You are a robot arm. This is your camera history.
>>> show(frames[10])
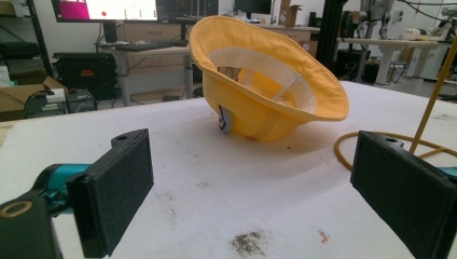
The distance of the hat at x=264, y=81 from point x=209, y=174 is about 21.3 centimeters.
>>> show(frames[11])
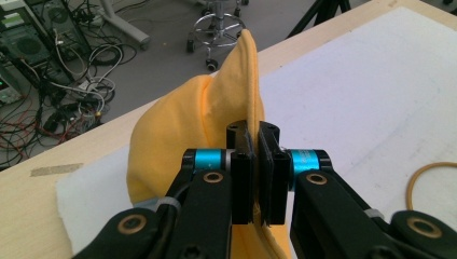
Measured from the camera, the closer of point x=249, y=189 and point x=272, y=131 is point x=249, y=189.
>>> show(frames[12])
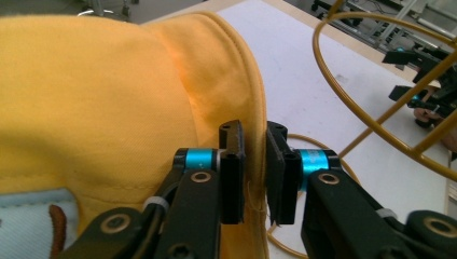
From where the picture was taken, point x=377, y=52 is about 56.3 centimeters away.
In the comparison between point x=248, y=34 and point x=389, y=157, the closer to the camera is point x=389, y=157.
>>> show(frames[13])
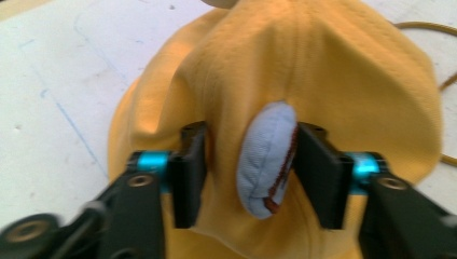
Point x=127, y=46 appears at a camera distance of 22.5 centimeters.
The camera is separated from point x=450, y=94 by 20.7 centimeters.
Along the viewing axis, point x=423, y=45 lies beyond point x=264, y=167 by 14.8 centimeters.
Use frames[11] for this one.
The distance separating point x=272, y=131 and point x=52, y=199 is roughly 33.1 centimeters.
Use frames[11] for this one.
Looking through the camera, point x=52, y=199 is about 30.2 centimeters away.
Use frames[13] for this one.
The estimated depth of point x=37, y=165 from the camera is 17.0 centimeters.
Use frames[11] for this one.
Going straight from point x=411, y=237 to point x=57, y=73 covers 149.6 centimeters.
